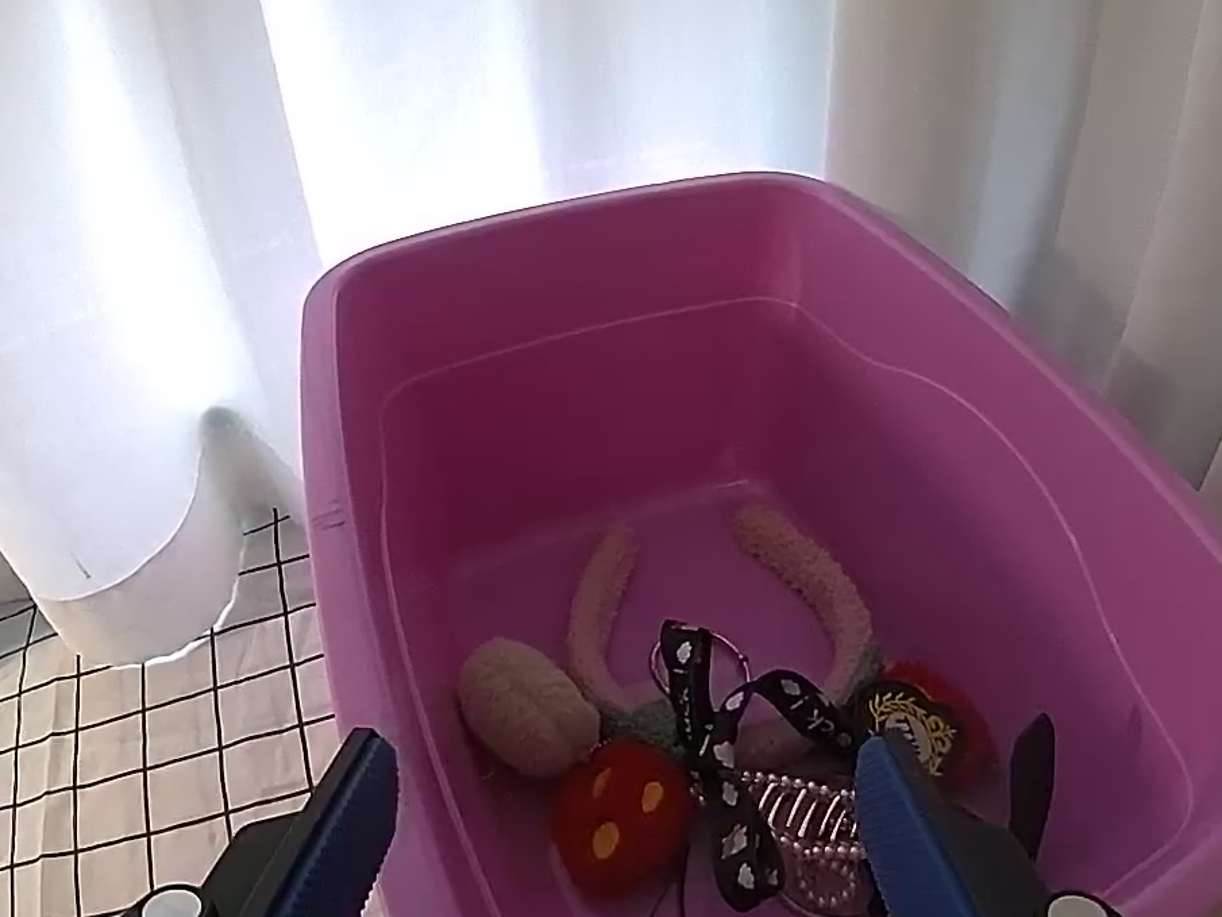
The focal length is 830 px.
width across the red felt mushroom at (x=624, y=821): 6.3 centimetres
sensor-to-black ribbon bow at (x=716, y=752) distance: 33.1 centimetres
more distant of the fuzzy beige headband at (x=820, y=578) / the pearl-edged comb at (x=813, y=828): The fuzzy beige headband
viewer distance to the beige knitted pompom at (x=523, y=706): 33.7 centimetres
Distance (the pearl-edged comb at (x=813, y=828), the black ribbon bow at (x=716, y=752)): 5.1 centimetres
